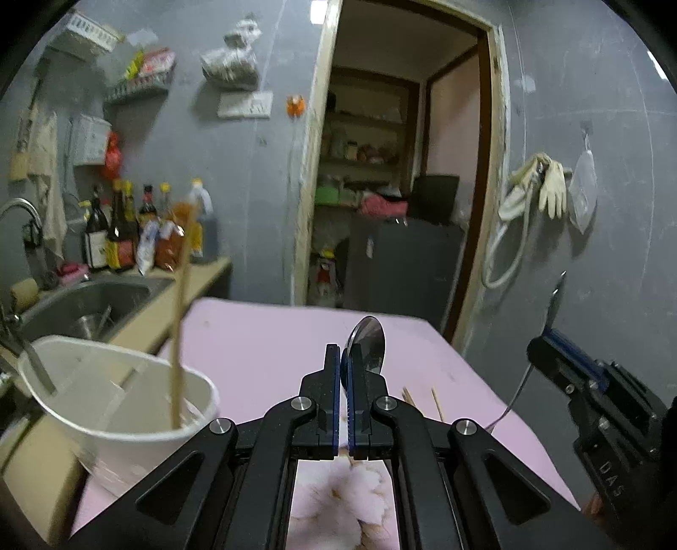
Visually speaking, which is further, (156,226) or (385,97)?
(385,97)

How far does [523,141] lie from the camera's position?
747mm

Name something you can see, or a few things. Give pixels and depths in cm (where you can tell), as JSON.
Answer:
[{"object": "spoon", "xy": [367, 344], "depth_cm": 12.3}, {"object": "pink cloth", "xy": [262, 339], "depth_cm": 38.6}, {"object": "steel sink", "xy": [85, 300]}, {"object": "white cup", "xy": [127, 406]}]

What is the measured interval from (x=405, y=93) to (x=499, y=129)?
4.697 ft

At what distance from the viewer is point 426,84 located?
1.606m

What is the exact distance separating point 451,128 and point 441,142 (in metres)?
0.162

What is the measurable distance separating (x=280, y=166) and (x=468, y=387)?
74.7 centimetres

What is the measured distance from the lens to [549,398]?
2.016 feet

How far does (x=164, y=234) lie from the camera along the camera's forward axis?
601 millimetres

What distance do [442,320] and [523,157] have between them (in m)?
1.000

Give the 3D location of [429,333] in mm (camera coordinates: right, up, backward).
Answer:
(174, -93, -478)

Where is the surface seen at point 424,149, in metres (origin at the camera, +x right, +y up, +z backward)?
(0.661, 1.065, -1.769)

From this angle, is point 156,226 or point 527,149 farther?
point 527,149

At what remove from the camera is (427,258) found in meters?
1.293

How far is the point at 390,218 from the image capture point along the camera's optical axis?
1531 millimetres

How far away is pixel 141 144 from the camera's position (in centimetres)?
59.9

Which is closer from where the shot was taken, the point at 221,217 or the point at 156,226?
the point at 156,226

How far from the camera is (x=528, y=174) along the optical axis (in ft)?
2.211
